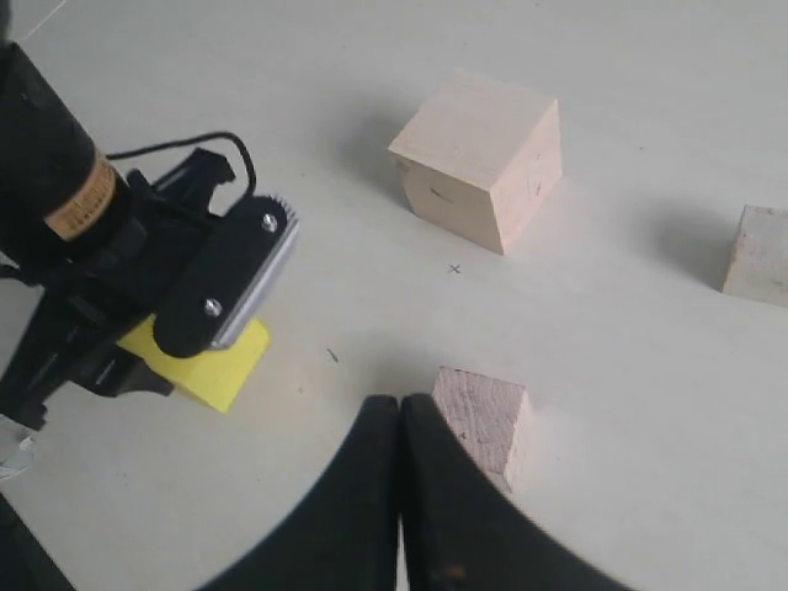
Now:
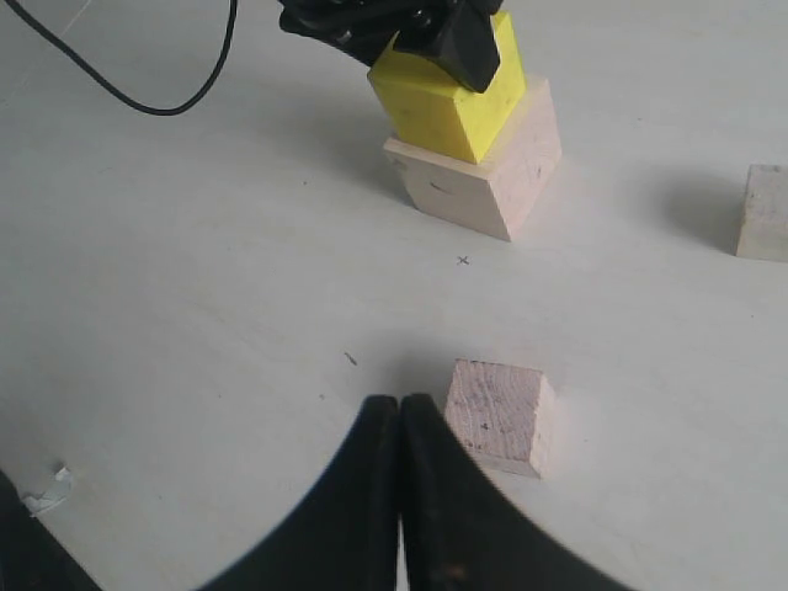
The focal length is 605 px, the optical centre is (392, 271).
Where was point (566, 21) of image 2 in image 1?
[579, 45]
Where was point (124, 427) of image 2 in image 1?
[95, 402]
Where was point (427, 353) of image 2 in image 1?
[410, 358]
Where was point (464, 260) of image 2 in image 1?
[456, 269]
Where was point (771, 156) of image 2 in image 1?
[765, 199]
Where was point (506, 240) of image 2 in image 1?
[500, 254]
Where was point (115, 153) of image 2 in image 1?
[113, 125]
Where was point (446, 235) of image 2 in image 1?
[440, 243]
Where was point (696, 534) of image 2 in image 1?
[659, 562]
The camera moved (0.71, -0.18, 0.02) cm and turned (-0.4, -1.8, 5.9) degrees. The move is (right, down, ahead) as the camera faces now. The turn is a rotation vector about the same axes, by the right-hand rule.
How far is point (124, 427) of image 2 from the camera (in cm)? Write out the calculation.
Match in image 1: (95, 402)
Lens distortion: small
Without the rotation = (95, 402) rotated by (0.4, 1.8, -5.9) degrees = (133, 424)
Disparity in x = 133 - 124 = 9 px, too small to triangulate
Estimated depth ≈ 47.9 cm
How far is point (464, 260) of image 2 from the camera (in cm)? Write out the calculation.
Match in image 1: (456, 269)
Lens distortion: small
Without the rotation = (456, 269) rotated by (0.4, 1.8, -5.9) degrees = (474, 257)
Disparity in x = 474 - 464 = 10 px
Pixels from centre = 474 - 392 = 82 px
Depth = (focal length × move right - pixels from centre × move ahead) / disparity = (605 × 0.71 - 82 × 0.02) / 10 = (429.55 - 1.64) / 10 = 427.91 / 10 = 42.8 cm
